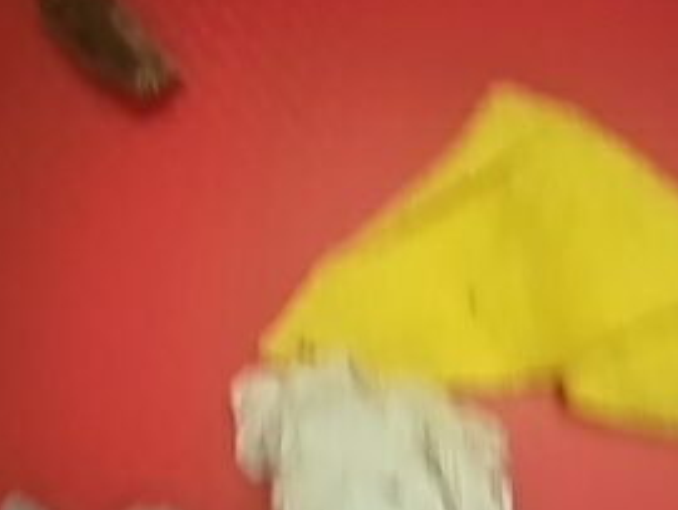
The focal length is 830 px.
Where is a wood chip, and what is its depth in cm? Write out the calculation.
Position in the image: (109, 36)
Endpoints: (77, 59), (129, 13)
Apparent span = √((129 - 77)² + (59 - 13)²) = 69 px
Real span ≈ 2.3 cm
Distance = focal length · real span / apparent span = 830 · 2.3 / 69 = 27.7 cm
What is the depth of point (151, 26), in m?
0.272
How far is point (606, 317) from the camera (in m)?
0.250
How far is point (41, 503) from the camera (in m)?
0.249
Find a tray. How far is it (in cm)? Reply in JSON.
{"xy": [3, 335], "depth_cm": 25.5}
